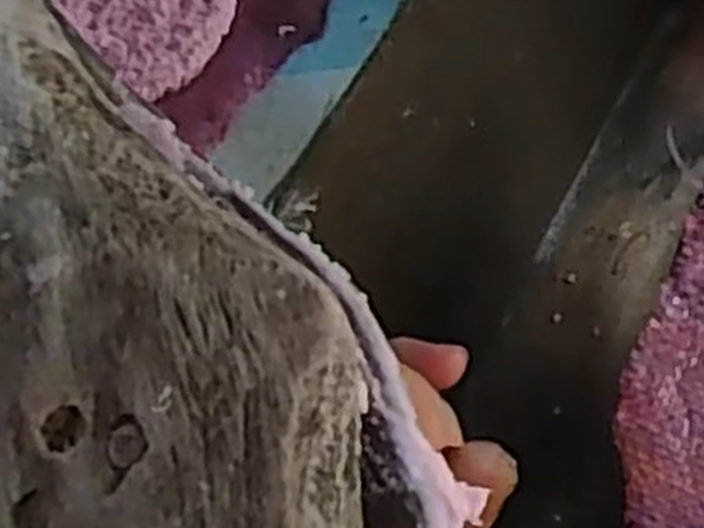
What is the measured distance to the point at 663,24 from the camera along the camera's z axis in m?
0.63

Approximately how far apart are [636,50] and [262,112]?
0.31 metres

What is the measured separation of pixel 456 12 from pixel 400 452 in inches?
11.04

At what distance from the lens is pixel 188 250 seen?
0.17 metres

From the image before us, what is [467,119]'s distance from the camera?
17.92 inches

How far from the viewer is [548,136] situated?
55.9 centimetres

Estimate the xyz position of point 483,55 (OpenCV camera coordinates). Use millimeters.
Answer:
(56, -89, 450)

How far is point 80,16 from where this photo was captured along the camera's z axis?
1.373ft

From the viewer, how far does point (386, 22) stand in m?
0.39

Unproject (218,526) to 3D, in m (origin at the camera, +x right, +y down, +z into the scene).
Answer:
(-0.016, 0.033, 0.147)

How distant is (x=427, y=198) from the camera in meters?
0.45

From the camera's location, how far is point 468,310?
543 millimetres

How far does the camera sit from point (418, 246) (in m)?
0.46

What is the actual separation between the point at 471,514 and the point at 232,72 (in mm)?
262

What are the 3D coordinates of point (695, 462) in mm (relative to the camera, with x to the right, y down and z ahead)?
(102, 60, 312)

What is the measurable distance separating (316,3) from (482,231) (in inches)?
6.45
